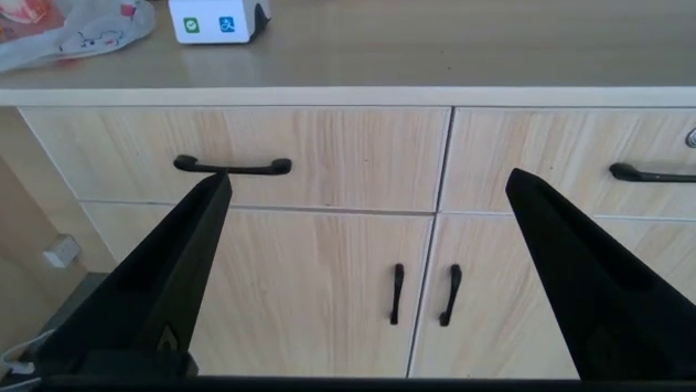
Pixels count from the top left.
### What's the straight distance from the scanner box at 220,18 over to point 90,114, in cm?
18 cm

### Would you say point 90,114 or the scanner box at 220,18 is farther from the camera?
the scanner box at 220,18

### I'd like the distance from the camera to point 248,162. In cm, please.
39 cm

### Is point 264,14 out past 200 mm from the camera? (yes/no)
yes

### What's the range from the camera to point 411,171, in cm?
39 cm

